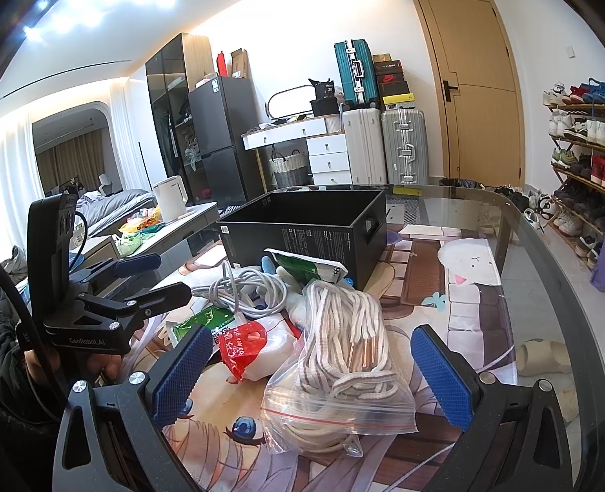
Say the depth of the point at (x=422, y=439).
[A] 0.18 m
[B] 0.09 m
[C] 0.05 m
B
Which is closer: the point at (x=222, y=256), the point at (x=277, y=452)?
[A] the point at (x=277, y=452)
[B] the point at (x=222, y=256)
A
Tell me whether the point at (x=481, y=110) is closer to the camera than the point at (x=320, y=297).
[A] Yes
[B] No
B
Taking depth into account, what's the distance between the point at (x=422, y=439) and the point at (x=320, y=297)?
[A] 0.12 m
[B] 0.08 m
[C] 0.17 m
A
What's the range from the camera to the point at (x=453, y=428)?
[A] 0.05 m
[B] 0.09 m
B
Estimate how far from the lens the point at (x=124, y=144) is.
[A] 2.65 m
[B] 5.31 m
A
